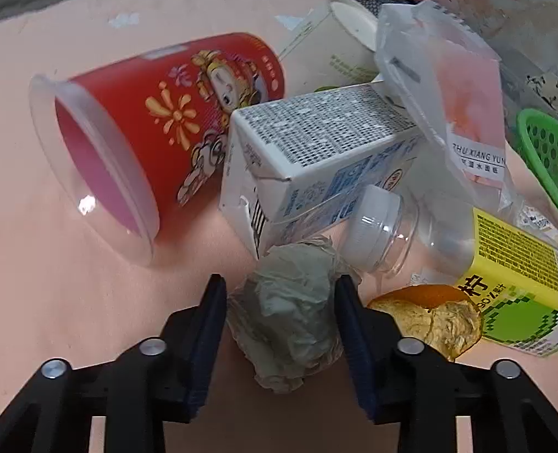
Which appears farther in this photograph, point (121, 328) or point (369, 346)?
point (121, 328)

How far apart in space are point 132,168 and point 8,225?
11.5cm

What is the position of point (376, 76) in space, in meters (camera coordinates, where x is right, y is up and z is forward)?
(0.060, 0.090, 0.185)

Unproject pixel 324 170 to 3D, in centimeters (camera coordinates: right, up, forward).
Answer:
(1.7, 2.1, 12.5)

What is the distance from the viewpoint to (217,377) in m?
0.129

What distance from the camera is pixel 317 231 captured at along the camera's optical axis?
7.09 inches

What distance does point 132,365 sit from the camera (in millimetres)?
71

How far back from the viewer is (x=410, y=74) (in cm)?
11.9

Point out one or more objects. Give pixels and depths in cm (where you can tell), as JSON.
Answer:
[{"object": "capped clear bottle", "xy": [471, 259]}, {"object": "dried orange peel", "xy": [435, 317], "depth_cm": 11.5}, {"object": "crumpled grey-green paper wad", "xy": [292, 311], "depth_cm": 10.7}, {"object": "milk carton", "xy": [322, 160], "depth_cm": 12.2}]

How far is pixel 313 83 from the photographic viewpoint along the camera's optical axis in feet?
0.595

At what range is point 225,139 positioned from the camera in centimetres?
13.8

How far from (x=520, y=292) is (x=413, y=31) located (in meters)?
0.126

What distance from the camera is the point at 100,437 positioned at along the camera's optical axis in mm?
102

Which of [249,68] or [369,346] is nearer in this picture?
[369,346]

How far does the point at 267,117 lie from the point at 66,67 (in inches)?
9.33

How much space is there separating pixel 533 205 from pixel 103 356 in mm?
320

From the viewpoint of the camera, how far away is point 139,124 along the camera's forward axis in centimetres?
10.2

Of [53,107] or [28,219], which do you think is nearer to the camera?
[53,107]
